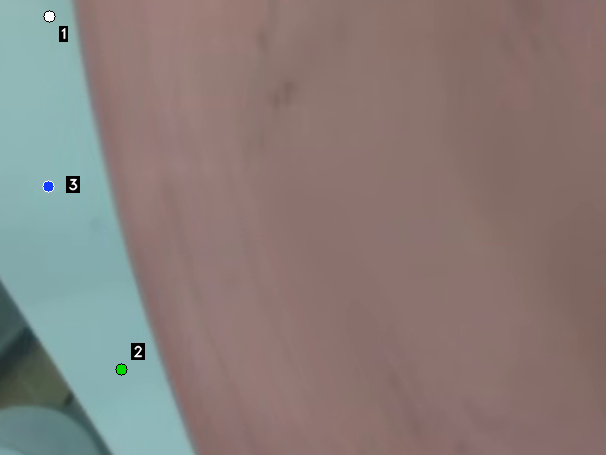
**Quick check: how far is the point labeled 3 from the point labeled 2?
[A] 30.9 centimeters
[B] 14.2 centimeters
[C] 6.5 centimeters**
[C] 6.5 centimeters

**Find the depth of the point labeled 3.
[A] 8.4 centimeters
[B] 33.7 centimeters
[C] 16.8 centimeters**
[B] 33.7 centimeters

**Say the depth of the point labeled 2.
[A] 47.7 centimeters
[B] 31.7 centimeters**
[B] 31.7 centimeters

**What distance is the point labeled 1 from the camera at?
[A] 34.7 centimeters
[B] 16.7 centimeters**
[A] 34.7 centimeters

